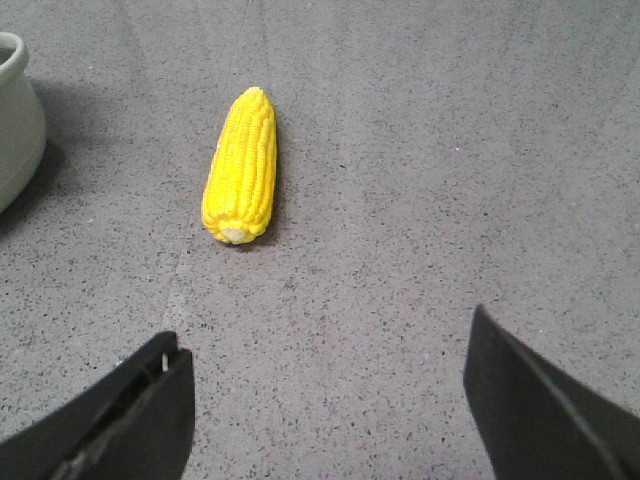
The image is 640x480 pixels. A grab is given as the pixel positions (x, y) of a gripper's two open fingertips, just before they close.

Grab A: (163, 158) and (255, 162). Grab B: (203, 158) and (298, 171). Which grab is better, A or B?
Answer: B

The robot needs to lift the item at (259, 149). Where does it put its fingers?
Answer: [[209, 164], [289, 165]]

